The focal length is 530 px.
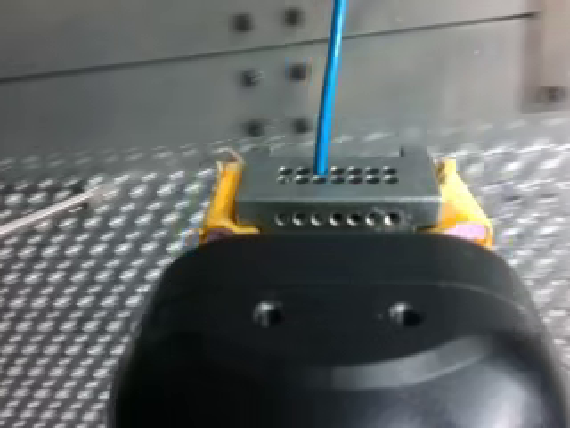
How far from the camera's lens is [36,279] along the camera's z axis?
16.39 inches

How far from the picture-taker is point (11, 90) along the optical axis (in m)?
0.374

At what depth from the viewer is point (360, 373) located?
64mm

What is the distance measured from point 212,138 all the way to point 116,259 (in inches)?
4.72

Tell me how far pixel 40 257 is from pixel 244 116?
196 millimetres

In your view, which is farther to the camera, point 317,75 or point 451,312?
point 317,75

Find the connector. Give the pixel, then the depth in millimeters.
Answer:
(335, 191), 114 millimeters

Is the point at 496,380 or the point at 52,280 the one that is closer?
the point at 496,380

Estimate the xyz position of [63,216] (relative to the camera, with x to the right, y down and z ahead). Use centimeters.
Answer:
(-15.8, 0.2, 39.3)

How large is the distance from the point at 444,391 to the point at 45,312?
0.417 m

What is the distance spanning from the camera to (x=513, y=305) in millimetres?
74

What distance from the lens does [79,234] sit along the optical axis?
0.394 m

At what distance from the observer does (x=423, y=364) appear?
0.065 m

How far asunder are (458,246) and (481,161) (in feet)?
0.791

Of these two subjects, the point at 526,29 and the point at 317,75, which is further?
the point at 317,75

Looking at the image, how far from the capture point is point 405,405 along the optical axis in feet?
0.204

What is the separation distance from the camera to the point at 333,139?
1.068 feet

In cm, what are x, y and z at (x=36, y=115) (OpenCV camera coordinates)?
(-16.7, -6.7, 37.5)
